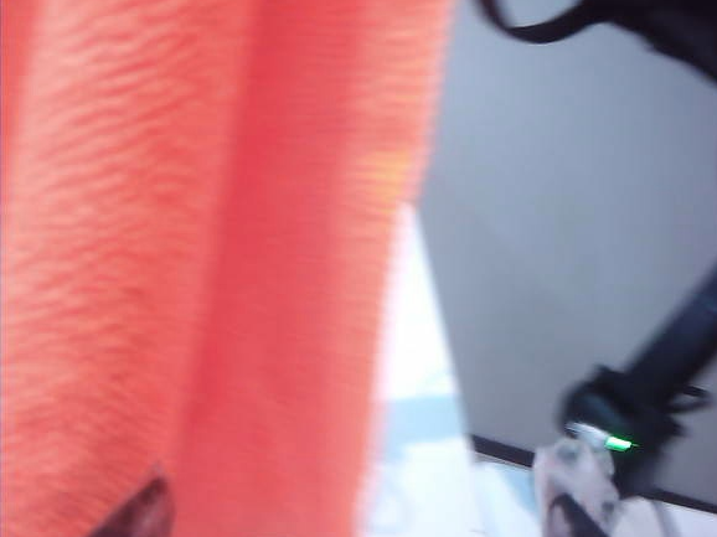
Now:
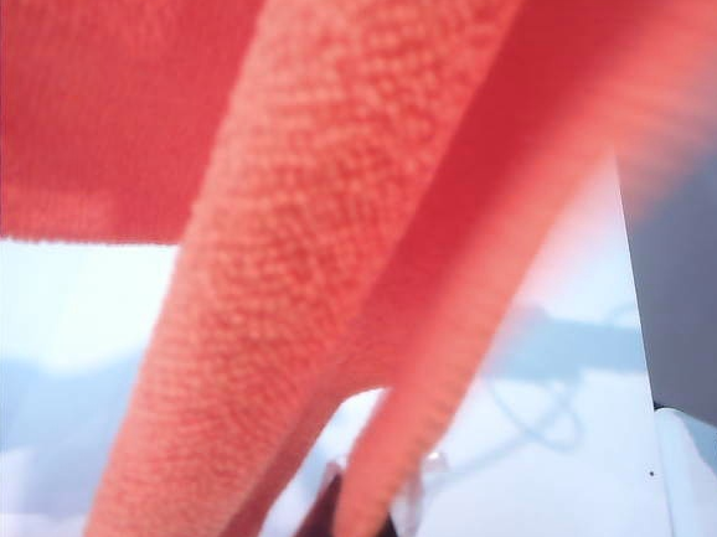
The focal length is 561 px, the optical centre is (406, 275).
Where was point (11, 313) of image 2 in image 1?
out of view
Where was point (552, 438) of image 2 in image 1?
[381, 523]
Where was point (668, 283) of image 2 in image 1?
[484, 338]
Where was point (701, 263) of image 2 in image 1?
[507, 316]
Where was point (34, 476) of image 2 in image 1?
out of view
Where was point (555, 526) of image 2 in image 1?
out of view
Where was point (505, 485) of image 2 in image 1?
out of view
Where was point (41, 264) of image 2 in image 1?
out of view
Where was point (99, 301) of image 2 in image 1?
out of view
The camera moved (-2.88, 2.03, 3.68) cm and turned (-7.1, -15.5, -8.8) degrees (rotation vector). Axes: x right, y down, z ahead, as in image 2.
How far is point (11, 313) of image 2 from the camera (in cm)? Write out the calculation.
Match in image 1: out of view, so can't triangulate
Depth ≈ 30.0 cm
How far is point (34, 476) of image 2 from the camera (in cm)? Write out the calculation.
Match in image 1: out of view, so can't triangulate
Depth ≈ 24.9 cm
